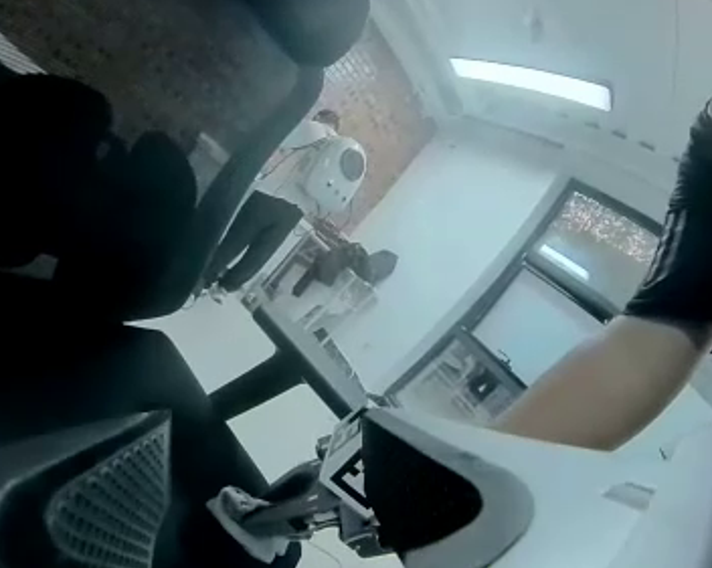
[request] distance from camera to point [164, 93] in inches? Number only.
[reply] 10.4
[request] Looking at this photo, what's the depth of point [172, 174] in inches? Number only.
[reply] 13.0
[request] What margin of depth does point [265, 463] have over point [207, 91] in inches? Number only.
[reply] 34.1
[request] Check if point [411, 132] is closer to camera than point [470, 81].
[reply] no
[request] Report the depth value at point [528, 93]. (in inches) Number only.
[reply] 92.3
